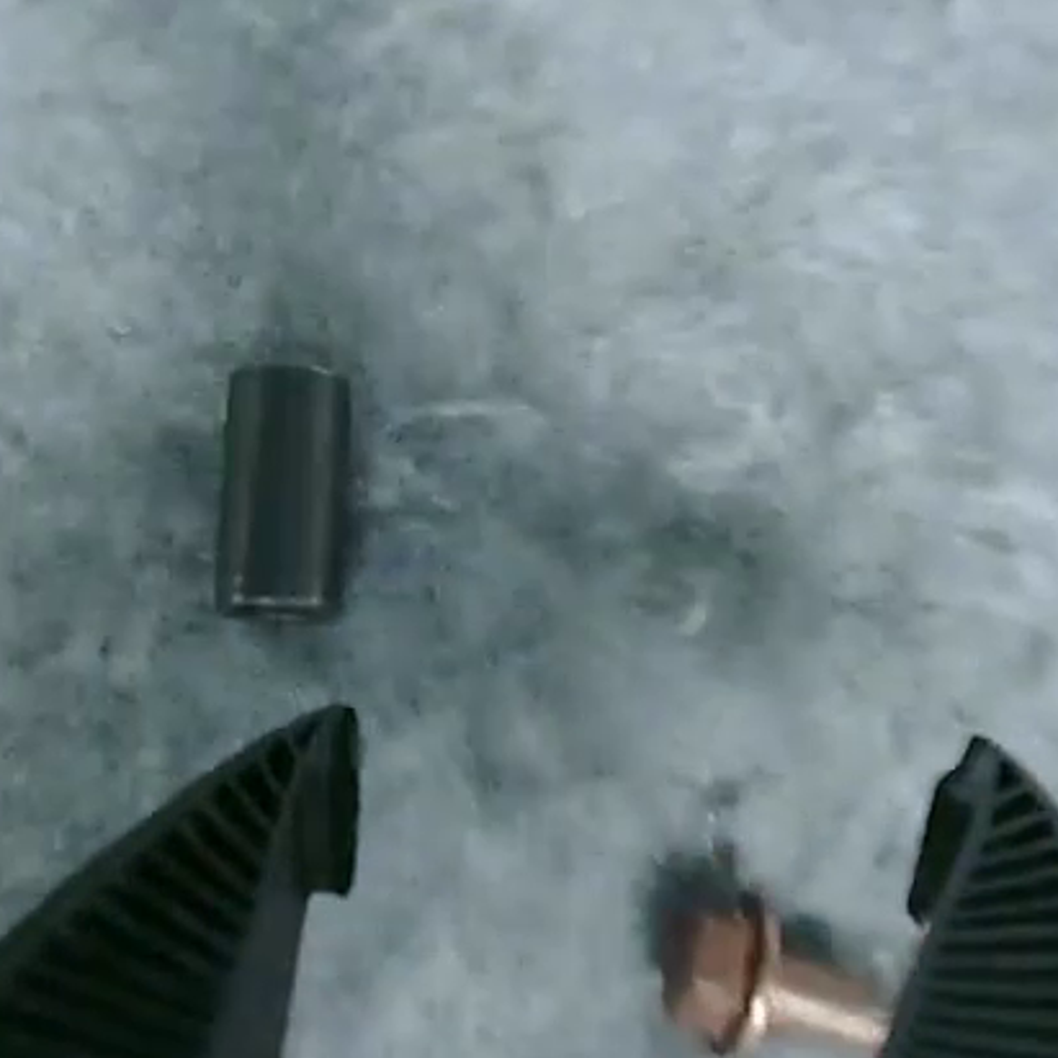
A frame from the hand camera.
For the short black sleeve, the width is 0.018 meters.
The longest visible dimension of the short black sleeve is 0.035 meters.
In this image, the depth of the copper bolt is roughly 0.139 meters.
